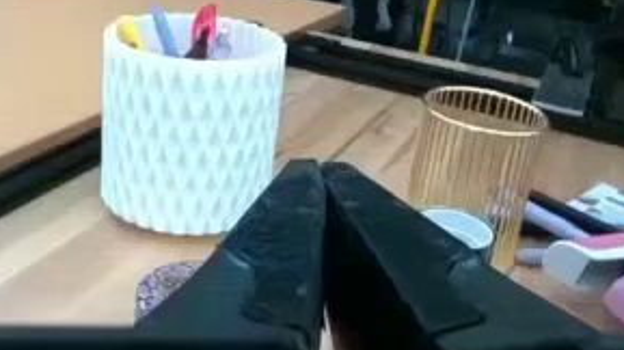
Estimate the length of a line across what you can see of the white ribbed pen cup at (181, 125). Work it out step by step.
True size ~ 11.3 cm
Edges: (102, 121), (277, 130)
Apparent size = sqrt((277 - 102)**2 + (130 - 121)**2) = 175 px
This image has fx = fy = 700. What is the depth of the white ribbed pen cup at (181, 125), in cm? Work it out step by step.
Depth = focal length * true size / apparent size = 700 * 11.3 / 175 = 45.2 cm
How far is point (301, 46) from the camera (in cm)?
90.8
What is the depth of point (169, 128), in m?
0.426
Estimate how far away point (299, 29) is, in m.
0.971
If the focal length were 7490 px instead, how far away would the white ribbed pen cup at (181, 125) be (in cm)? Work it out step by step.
Depth = focal length * true size / apparent size = 7490 * 11.3 / 175 = 483.6 cm
